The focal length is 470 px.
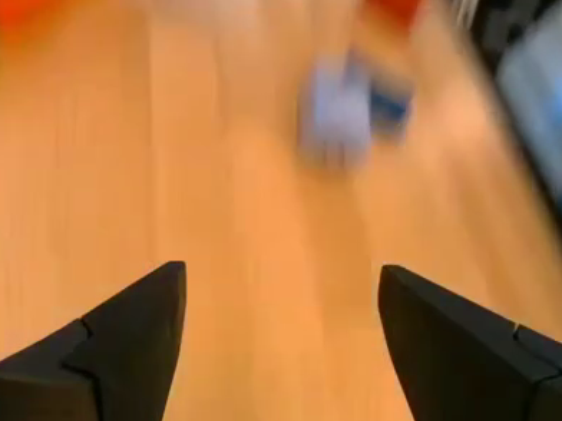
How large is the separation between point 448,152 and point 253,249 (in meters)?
0.21

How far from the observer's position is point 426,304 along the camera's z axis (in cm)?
8.6

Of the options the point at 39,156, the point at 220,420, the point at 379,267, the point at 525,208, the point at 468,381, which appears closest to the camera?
the point at 468,381

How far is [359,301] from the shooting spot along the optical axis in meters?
0.29

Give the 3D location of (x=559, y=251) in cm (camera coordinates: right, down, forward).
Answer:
(22.3, 3.3, 39.3)

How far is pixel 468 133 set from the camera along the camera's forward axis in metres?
0.42

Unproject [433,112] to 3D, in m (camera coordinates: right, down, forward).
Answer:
(0.130, -0.085, 0.412)

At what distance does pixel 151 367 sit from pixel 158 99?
24.4 cm

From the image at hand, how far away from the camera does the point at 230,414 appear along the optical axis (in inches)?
8.81

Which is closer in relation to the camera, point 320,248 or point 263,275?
point 263,275

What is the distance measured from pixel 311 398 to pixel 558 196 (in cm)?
31.6

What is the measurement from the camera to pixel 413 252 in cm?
32.4

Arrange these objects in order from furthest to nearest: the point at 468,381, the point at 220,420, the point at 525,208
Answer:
the point at 525,208 → the point at 220,420 → the point at 468,381

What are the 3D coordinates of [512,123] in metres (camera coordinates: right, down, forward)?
(0.217, -0.082, 0.455)

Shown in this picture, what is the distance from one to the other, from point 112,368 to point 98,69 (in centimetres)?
26.7

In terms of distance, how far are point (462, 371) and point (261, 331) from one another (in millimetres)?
184

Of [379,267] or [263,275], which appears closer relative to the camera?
[263,275]

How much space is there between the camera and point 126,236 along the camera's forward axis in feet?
0.80

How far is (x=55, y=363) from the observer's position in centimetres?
5.8

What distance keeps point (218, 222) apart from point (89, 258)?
7.6 centimetres

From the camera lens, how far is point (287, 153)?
0.32 m

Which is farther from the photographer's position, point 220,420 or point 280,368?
point 280,368

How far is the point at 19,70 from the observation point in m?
0.26
